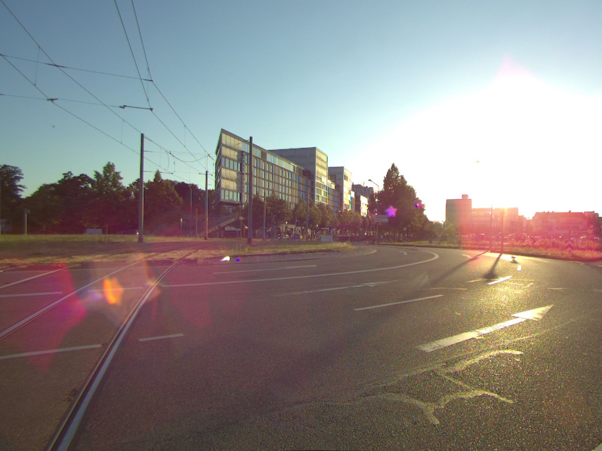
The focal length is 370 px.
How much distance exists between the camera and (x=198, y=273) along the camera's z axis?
11.2m

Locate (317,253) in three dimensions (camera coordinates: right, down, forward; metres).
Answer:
(0.89, 1.43, 19.71)

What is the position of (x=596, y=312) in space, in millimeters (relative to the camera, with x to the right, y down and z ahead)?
(5786, 1641, 6905)

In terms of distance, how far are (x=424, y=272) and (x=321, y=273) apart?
12.7 ft

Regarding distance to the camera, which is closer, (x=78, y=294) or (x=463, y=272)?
(x=78, y=294)

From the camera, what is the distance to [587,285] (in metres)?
10.5

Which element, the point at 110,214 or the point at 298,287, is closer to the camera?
the point at 298,287

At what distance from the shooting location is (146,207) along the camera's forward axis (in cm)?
6932

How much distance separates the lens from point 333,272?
39.8 feet

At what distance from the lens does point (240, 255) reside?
55.9ft

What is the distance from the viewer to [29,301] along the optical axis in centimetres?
703

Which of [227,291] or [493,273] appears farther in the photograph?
[493,273]

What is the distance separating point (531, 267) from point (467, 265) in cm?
283

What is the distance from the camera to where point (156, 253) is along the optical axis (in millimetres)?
17168

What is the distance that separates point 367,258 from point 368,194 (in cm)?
5834

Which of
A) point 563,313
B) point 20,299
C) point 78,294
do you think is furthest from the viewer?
point 78,294

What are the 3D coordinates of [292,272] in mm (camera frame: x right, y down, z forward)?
(-273, 1457, 11979)

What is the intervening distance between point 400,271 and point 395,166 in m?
63.5

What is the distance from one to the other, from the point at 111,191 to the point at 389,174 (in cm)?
5119

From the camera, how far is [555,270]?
48.6 feet

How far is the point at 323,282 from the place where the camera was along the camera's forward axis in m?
10.1

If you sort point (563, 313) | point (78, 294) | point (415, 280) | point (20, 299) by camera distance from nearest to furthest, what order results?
point (563, 313) → point (20, 299) → point (78, 294) → point (415, 280)

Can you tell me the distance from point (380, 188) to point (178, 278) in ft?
209
